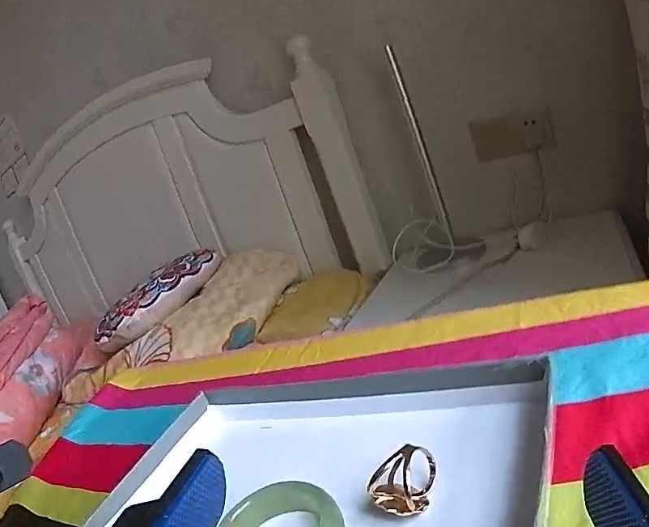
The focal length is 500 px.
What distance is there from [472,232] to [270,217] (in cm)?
50.0

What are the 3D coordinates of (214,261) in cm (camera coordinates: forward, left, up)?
(121.7, 27.4, 1.0)

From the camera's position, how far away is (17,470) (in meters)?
0.18

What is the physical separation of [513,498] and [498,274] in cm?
67.3

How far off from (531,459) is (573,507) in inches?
1.70

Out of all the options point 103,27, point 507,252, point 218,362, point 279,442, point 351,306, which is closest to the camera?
point 279,442

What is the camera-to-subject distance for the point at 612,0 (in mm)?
783

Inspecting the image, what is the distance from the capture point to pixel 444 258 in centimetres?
101.6

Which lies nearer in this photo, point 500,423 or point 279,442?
point 500,423

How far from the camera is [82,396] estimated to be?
1.10m

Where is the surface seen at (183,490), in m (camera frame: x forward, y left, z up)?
(0.092, 0.030, -0.045)

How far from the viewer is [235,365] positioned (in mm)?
527

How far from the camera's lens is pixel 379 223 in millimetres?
1181

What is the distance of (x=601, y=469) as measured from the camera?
3.49 inches

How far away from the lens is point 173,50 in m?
1.24

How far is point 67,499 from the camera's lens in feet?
1.28

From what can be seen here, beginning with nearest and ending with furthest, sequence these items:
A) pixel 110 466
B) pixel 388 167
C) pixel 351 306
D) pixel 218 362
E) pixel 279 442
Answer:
pixel 279 442
pixel 110 466
pixel 218 362
pixel 351 306
pixel 388 167

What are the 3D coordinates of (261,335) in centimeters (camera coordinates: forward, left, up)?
(103.8, 13.3, -14.8)

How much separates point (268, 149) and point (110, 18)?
2.333ft

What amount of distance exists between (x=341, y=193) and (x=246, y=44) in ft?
1.49

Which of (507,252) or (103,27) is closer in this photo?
(507,252)

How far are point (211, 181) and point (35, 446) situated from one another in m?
0.81

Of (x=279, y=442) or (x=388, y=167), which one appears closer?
(x=279, y=442)
